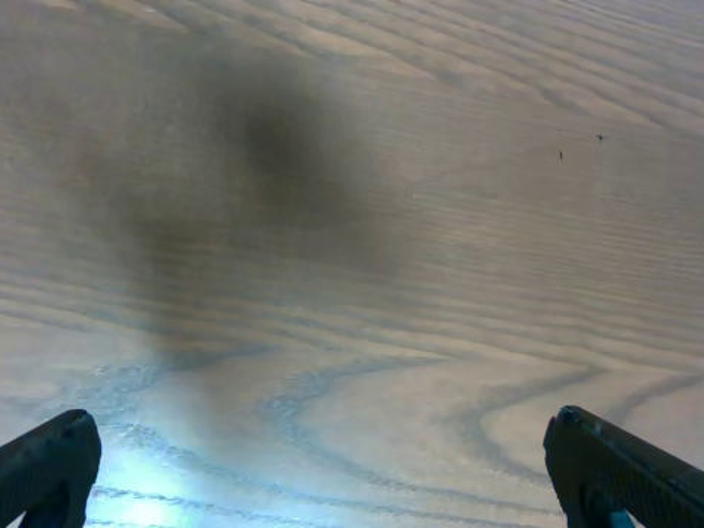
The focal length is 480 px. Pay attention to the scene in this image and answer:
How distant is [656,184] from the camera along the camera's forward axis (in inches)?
14.08

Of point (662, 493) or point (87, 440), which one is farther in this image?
point (87, 440)

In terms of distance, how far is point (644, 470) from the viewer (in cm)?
7.3

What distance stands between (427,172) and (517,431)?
0.17m

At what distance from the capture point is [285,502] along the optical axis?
24.9 centimetres

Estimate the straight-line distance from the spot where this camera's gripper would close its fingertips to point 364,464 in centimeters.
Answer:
18.6

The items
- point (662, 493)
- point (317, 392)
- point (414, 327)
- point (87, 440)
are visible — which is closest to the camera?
point (662, 493)

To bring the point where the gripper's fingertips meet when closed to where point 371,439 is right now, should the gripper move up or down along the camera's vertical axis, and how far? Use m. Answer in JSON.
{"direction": "down", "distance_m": 0.064}

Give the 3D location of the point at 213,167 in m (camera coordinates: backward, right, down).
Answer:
(-0.269, -0.080, -0.055)

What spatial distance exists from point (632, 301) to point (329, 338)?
0.702 feet

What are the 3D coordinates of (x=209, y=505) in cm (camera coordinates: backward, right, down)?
(-23.9, -7.3, 12.4)

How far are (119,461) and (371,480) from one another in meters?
0.13

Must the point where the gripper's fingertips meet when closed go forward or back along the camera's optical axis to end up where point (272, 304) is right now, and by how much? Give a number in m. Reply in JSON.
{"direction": "forward", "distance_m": 0.170}

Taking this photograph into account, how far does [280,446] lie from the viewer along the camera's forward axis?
25.3 centimetres

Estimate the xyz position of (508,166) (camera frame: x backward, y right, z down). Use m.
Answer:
(-0.325, 0.104, -0.065)

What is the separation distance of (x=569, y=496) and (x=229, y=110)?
0.26 metres

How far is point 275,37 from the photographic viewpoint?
11.61 inches

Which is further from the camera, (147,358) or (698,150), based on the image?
(698,150)

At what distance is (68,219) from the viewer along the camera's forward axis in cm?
24.3

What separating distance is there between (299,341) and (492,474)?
0.14 metres

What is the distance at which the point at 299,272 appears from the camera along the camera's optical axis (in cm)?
27.3

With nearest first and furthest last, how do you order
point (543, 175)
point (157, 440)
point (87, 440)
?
point (87, 440)
point (157, 440)
point (543, 175)

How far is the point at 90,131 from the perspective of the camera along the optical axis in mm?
254

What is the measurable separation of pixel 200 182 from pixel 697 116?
0.38 m

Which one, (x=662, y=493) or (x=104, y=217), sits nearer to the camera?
(x=662, y=493)

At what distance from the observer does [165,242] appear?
255 millimetres

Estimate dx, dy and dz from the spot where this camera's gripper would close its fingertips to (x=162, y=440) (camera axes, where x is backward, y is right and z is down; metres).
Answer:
(-0.143, -0.091, 0.057)
